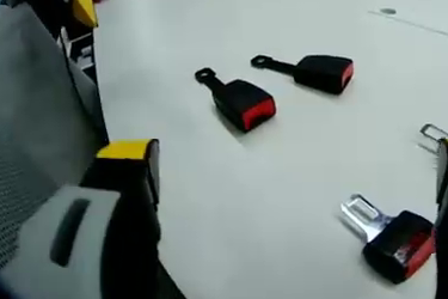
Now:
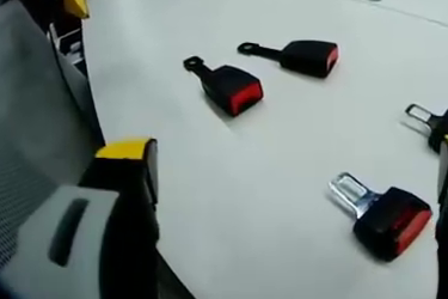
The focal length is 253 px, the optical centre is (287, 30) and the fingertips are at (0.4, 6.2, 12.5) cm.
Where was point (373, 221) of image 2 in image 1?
[383, 245]
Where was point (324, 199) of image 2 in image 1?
[334, 220]
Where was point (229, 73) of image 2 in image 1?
[242, 88]
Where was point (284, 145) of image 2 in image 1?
[296, 163]
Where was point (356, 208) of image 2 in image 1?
[367, 231]
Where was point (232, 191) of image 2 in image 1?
[241, 208]
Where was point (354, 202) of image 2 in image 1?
[365, 225]
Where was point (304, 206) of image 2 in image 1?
[313, 225]
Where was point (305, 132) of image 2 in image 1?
[317, 150]
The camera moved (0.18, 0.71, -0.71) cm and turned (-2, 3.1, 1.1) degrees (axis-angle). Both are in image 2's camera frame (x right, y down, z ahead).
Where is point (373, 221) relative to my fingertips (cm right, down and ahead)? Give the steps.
Same point in image 1: (383, 245)
Lens distortion: too large to triangulate
Depth ≈ 12.7 cm
Right of the camera ≈ 5.8 cm
Down from the camera ≈ 12.9 cm
Offset = (right, down, depth) - fingertips = (5.8, 12.9, 12.7) - (0.4, 6.2, 12.5) = (5.4, 6.7, 0.2) cm
Between the fingers? no
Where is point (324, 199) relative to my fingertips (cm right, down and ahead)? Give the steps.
Same point in image 1: (334, 220)
Lens distortion: too large to triangulate
Depth ≈ 17.5 cm
Right of the camera ≈ 3.1 cm
Down from the camera ≈ 14.1 cm
Offset = (right, down, depth) - fingertips = (3.1, 14.1, 17.5) - (0.4, 6.2, 12.5) = (2.7, 7.9, 5.0) cm
Between the fingers? no
